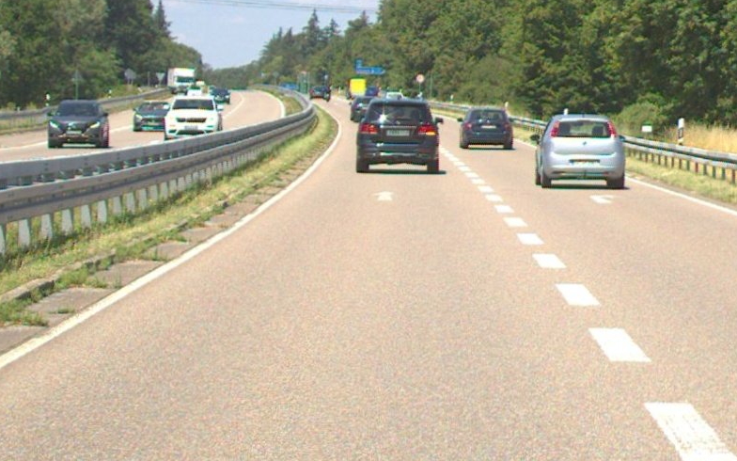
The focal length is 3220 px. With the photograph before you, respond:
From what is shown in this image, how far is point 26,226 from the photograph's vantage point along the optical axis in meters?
31.3

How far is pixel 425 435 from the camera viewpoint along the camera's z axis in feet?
49.8

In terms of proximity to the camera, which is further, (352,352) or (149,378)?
(352,352)

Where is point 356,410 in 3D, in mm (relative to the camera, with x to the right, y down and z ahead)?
(-56, 900, 16236)

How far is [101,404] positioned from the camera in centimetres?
1667

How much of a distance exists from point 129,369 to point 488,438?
4.39m

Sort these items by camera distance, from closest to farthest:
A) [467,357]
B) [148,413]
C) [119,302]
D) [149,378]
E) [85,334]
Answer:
1. [148,413]
2. [149,378]
3. [467,357]
4. [85,334]
5. [119,302]

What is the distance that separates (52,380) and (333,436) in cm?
345

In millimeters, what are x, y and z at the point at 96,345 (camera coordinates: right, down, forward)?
(-1735, 727, 20756)

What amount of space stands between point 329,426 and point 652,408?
1827 mm

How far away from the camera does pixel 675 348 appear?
20886 mm

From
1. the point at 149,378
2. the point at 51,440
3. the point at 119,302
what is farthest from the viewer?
the point at 119,302

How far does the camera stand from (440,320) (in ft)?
76.8

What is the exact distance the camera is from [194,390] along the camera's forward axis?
17.5 metres

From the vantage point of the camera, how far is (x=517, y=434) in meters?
15.2

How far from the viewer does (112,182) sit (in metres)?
35.4

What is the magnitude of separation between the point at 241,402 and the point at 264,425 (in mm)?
1248

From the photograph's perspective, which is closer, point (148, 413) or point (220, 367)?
point (148, 413)

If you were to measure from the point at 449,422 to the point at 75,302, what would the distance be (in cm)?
1032

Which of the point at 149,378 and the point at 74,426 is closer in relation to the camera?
the point at 74,426

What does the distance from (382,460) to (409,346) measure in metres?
6.81

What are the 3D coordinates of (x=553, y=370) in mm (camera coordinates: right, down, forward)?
(1095, 823, 19077)

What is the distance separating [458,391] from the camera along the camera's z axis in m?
17.5
